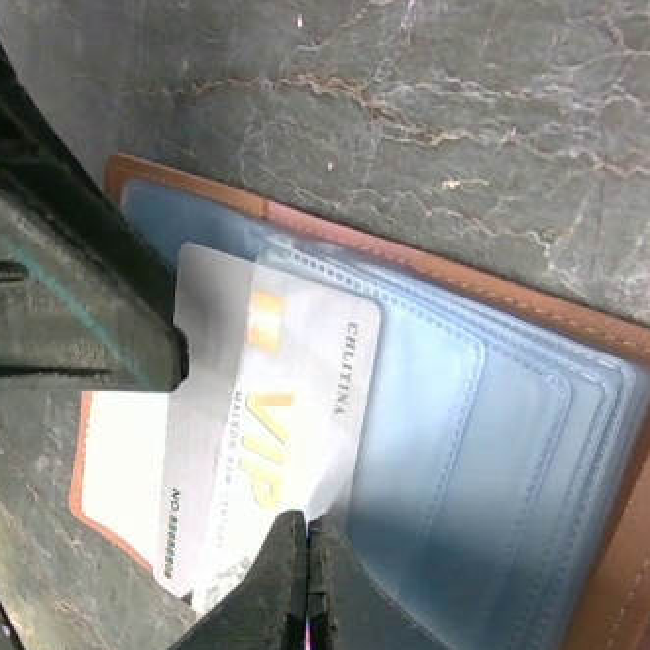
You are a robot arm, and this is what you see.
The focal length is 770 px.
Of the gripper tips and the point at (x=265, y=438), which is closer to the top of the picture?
the point at (x=265, y=438)

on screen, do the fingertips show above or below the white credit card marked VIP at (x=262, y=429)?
below

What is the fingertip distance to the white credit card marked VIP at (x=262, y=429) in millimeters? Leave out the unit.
24

